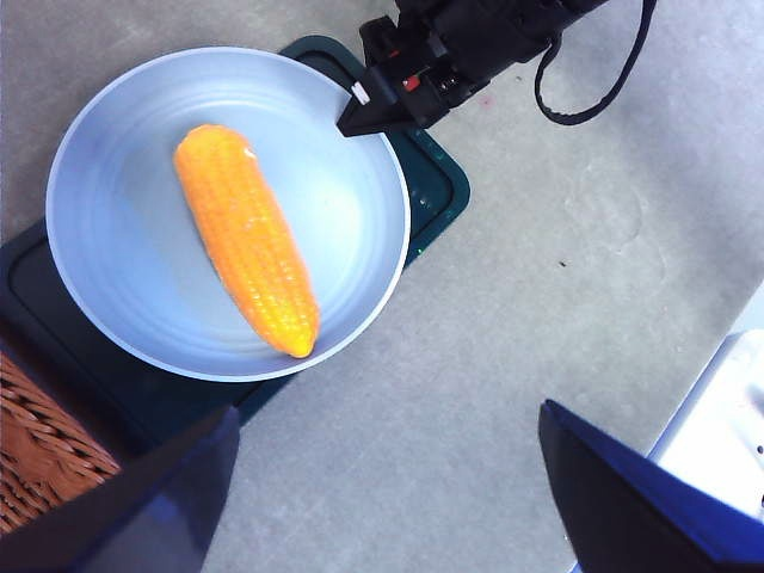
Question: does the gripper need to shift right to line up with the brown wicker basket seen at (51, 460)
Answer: no

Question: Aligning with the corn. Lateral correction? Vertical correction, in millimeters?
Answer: left by 82 mm; up by 3 mm

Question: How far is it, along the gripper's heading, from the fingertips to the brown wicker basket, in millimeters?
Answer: 100 mm

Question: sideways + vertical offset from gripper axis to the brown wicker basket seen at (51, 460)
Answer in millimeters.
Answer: left by 156 mm; down by 90 mm

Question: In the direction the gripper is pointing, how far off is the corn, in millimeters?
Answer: 181 mm

